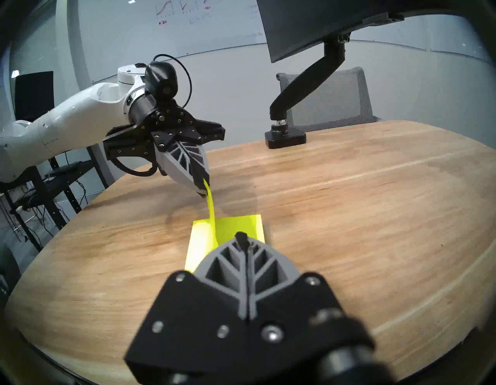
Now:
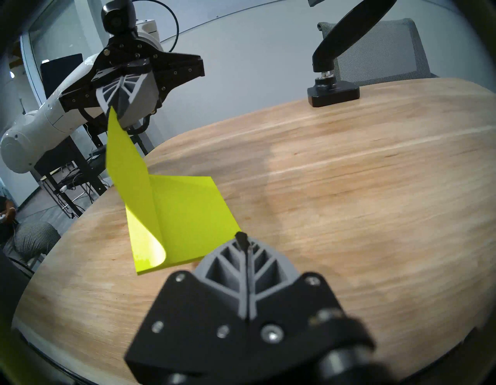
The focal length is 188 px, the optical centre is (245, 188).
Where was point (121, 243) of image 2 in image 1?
[106, 260]
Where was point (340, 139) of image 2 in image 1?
[289, 176]
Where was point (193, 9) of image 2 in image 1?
[165, 42]
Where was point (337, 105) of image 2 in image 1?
[288, 148]
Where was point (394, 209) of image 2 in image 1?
[324, 225]
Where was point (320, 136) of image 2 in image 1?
[274, 173]
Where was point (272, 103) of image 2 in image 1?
[233, 138]
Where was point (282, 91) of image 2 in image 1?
[242, 128]
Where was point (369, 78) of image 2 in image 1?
[317, 122]
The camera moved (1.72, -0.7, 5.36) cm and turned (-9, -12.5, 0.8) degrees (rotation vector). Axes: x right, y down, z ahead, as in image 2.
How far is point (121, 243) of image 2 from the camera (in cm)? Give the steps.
In image 1: (106, 260)
Lens distortion: too large to triangulate
Depth ≈ 19.0 cm
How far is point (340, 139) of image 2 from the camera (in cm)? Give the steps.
In image 1: (289, 176)
Lens distortion: small
With the camera's turn undone = (289, 176) rotated by (9, 12.5, -0.8) degrees = (337, 142)
Parallax in x = 337 - 340 = -3 px, too small to triangulate
Depth ≈ 23.3 cm
